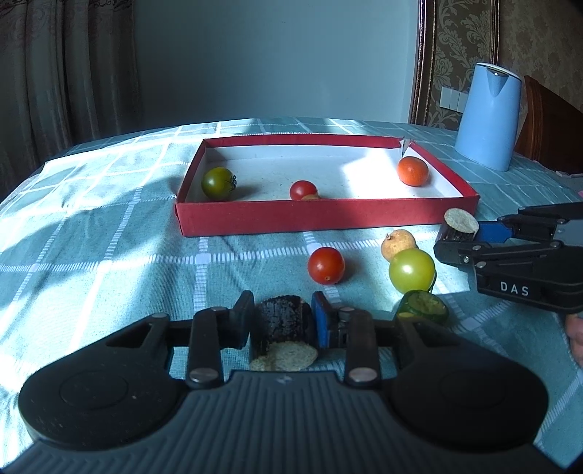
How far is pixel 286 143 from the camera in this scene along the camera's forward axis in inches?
14.78

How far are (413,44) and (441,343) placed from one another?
3.830 ft

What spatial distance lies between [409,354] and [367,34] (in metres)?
1.182

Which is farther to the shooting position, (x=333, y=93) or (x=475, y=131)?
(x=333, y=93)

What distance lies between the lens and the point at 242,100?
106.2 cm

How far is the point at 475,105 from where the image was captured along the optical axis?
438mm

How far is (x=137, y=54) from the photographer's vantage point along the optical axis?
92.4 cm

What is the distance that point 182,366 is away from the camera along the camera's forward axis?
0.419 feet

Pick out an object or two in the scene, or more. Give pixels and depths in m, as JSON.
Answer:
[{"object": "dark-skinned cut chunk", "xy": [282, 322], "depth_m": 0.120}, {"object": "yellow-green tomato", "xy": [412, 271], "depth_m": 0.166}, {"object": "table", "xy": [91, 255], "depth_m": 0.199}, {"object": "red tomato", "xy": [326, 264], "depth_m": 0.180}, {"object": "tan round fruit", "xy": [397, 245], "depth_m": 0.195}]

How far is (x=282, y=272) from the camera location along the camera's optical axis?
0.199 m

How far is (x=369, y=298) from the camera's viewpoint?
7.09 inches

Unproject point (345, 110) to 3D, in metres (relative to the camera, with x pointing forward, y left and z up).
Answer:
(1.053, -0.260, 0.512)

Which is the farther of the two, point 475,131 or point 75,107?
point 75,107

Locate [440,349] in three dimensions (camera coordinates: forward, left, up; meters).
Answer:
(0.063, -0.045, -0.034)

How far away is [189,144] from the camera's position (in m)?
0.431

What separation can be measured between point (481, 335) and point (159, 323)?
0.632 feet

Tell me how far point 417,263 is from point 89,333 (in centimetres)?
22.6

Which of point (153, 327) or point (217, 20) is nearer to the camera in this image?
point (153, 327)
